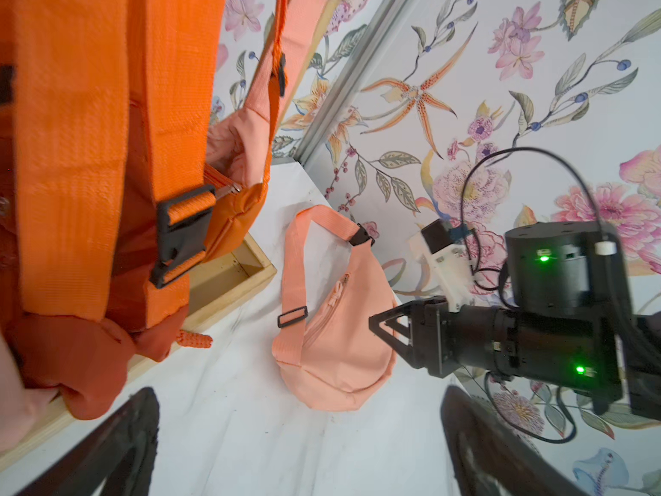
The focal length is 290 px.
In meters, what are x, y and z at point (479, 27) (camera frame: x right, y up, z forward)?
(0.237, 0.334, 0.484)

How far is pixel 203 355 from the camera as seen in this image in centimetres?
35.3

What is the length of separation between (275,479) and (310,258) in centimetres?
31.8

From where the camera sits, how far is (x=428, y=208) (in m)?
0.608

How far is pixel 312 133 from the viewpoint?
0.692 metres

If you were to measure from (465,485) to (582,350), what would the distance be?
20.2 cm

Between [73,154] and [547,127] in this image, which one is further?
[547,127]

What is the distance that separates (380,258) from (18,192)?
2.143ft

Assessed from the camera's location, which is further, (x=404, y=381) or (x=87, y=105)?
(x=404, y=381)

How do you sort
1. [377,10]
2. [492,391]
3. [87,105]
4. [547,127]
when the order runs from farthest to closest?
[492,391] > [377,10] > [547,127] > [87,105]

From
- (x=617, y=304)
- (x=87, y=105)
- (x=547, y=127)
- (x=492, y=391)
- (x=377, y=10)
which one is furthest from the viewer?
(x=492, y=391)

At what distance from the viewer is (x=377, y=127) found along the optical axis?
0.625m

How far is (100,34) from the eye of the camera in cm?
9.2

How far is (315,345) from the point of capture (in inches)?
16.73

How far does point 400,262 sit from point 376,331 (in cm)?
34.9

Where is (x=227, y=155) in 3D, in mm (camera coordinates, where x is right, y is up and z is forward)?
(-114, 95, 305)

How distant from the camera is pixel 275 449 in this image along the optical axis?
1.147 feet

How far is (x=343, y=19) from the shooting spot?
1.644ft

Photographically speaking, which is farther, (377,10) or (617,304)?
(377,10)

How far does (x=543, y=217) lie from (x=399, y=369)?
337 millimetres

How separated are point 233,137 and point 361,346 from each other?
0.329 metres

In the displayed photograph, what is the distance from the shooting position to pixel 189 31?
12.0 centimetres

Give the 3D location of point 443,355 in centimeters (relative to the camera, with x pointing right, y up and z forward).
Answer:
(10.5, -9.5, 28.8)
